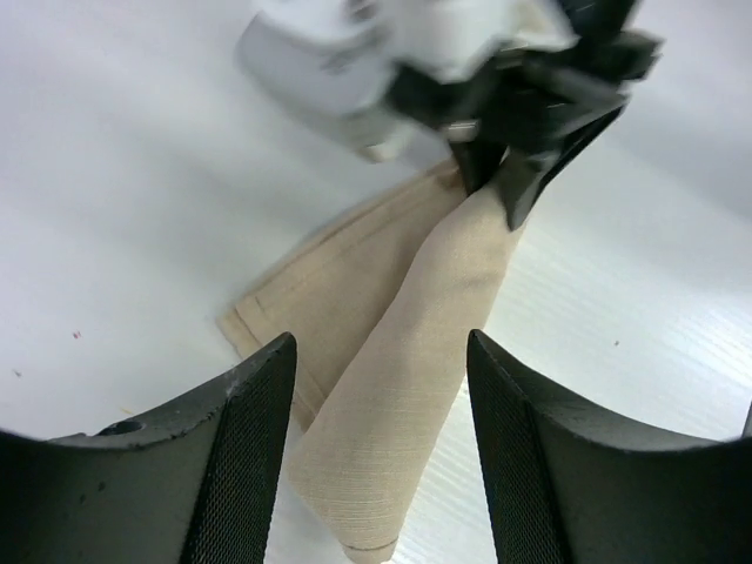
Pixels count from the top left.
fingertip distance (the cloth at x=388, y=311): 0.07 metres
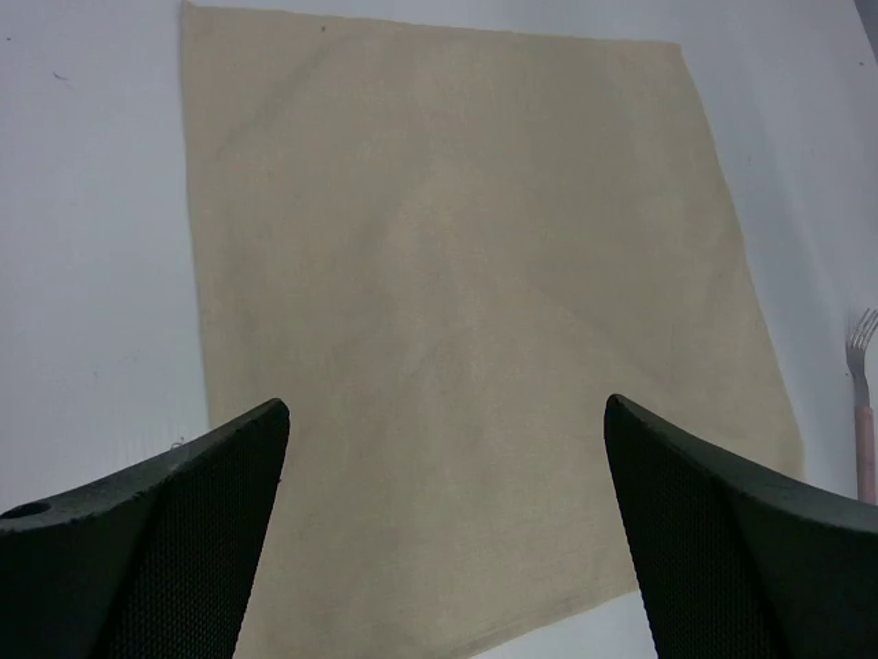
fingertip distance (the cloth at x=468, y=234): 0.30 metres
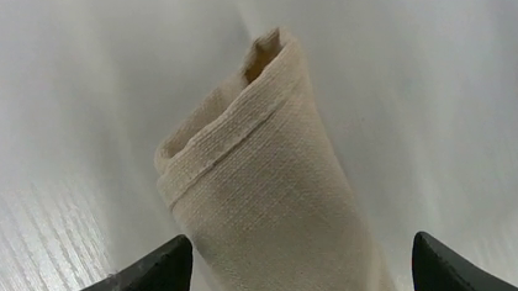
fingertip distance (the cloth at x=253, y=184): 0.02 metres
